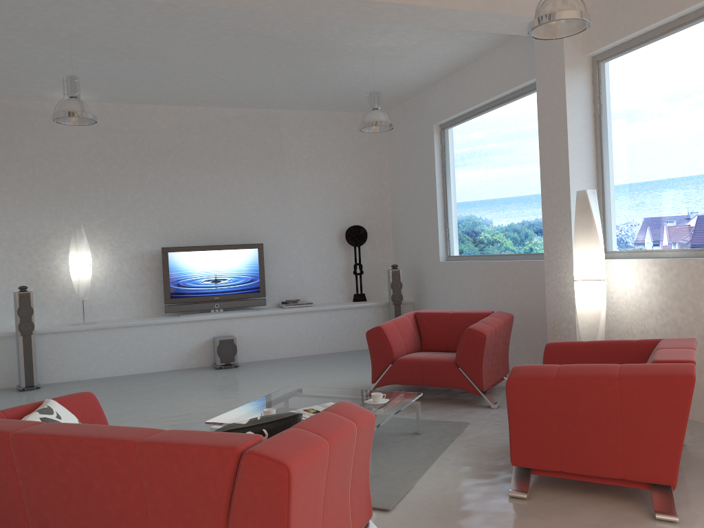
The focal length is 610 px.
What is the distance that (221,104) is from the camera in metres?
8.36

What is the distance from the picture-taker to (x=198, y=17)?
5361 mm

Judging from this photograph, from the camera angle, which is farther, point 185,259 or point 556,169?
point 185,259

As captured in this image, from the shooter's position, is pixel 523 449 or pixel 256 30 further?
pixel 256 30

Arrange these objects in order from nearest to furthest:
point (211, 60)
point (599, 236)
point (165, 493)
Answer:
1. point (165, 493)
2. point (599, 236)
3. point (211, 60)

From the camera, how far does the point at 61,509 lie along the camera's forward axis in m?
2.33

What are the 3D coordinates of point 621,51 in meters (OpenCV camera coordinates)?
(2.26, -1.79, 5.13)

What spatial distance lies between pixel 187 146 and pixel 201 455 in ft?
22.8

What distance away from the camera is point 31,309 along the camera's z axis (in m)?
6.89

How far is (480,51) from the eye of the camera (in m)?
6.69

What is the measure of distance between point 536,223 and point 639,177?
4.59ft

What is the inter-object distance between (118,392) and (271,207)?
341cm

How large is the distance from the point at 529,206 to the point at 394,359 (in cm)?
225

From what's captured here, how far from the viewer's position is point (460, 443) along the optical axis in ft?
13.9

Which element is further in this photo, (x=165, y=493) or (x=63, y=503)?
(x=63, y=503)

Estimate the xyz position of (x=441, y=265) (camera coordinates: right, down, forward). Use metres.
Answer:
(1.17, 0.01, 8.02)

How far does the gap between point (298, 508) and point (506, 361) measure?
161 inches

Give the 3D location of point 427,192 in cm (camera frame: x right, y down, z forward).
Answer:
(102, -98, 828)

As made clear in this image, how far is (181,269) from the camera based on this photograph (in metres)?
8.13

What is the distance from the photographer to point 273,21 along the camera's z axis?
18.2 ft

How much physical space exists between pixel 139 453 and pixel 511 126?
18.3 ft

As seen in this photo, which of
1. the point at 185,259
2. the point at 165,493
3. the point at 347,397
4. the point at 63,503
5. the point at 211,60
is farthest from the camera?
the point at 185,259

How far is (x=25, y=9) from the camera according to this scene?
16.4 ft
